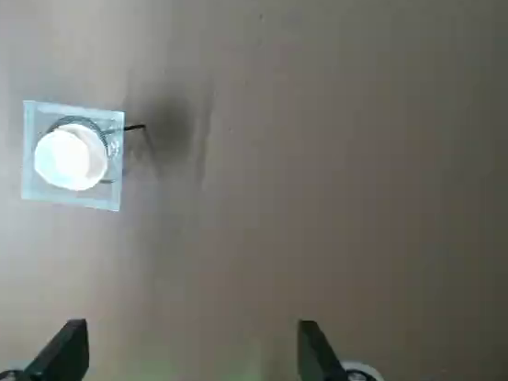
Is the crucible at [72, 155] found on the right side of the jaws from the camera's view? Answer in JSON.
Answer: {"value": false}
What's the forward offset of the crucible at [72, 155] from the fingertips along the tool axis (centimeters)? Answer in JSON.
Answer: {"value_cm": 29.5}
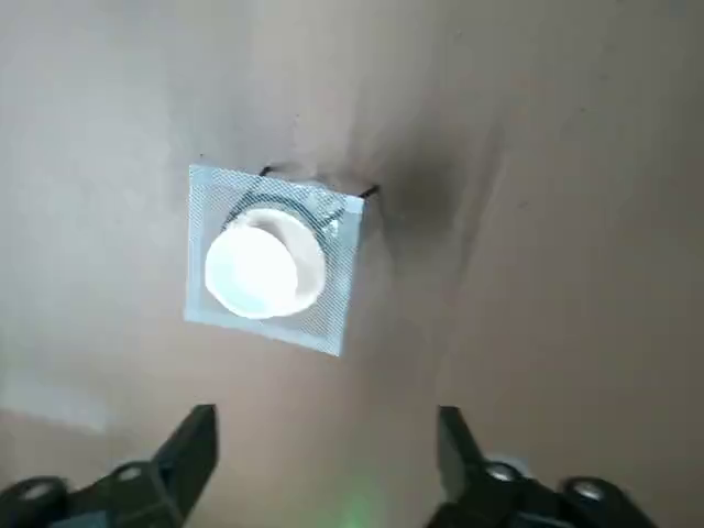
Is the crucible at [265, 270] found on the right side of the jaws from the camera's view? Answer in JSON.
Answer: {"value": false}
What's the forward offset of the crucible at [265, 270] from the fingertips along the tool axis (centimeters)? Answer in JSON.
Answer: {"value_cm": 15.6}
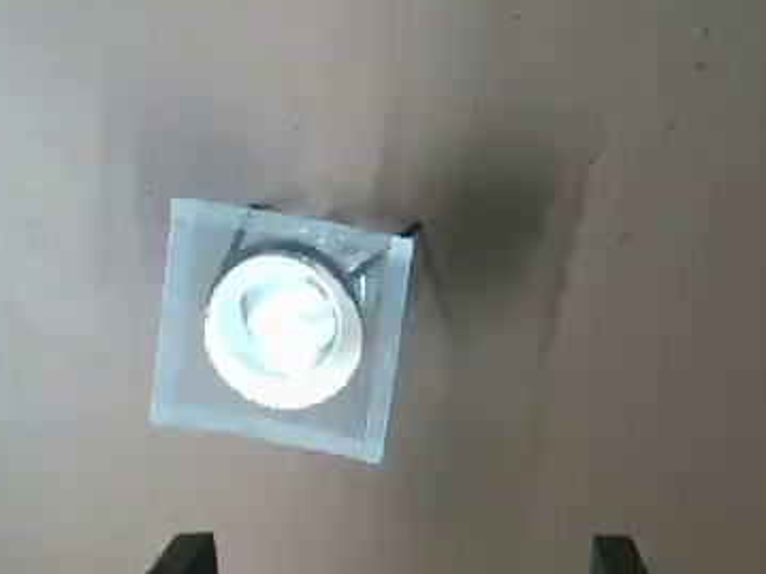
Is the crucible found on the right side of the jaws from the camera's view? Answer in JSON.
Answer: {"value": false}
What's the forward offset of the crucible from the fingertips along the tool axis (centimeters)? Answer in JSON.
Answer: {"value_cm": 27.2}
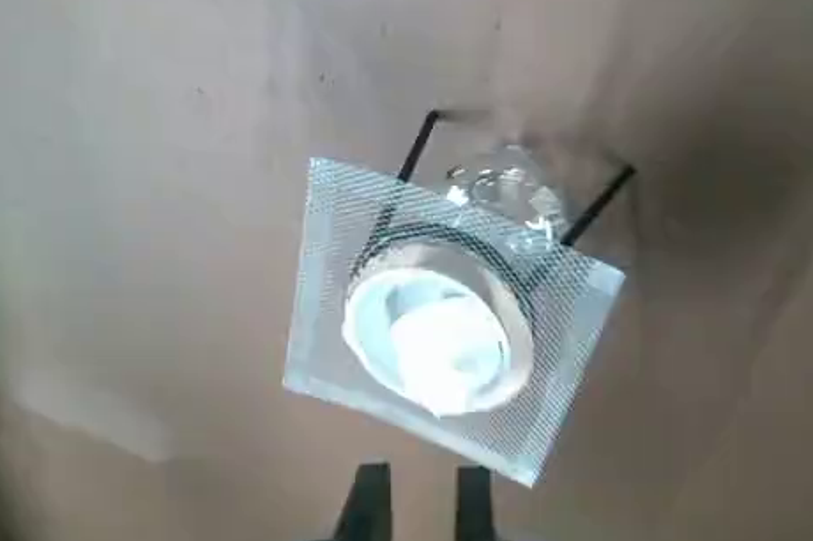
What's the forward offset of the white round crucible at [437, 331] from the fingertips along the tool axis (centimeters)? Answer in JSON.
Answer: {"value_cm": 12.8}
